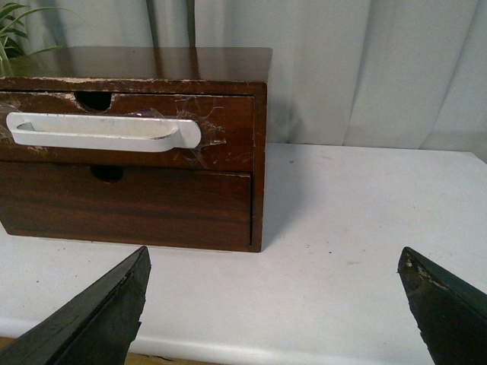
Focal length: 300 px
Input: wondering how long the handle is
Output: Approximately 193 mm
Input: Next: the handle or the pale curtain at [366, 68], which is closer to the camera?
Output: The handle
